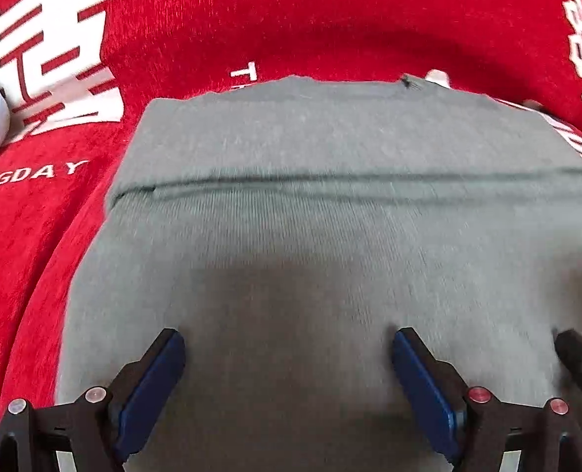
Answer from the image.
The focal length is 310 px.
depth at the spot at (261, 138): 0.189 m.
camera depth of the spot at (72, 188): 0.247 m.
direct distance the spot at (72, 188)–the spot at (293, 4): 0.305 m.
distance camera to the spot at (68, 83): 0.318 m.
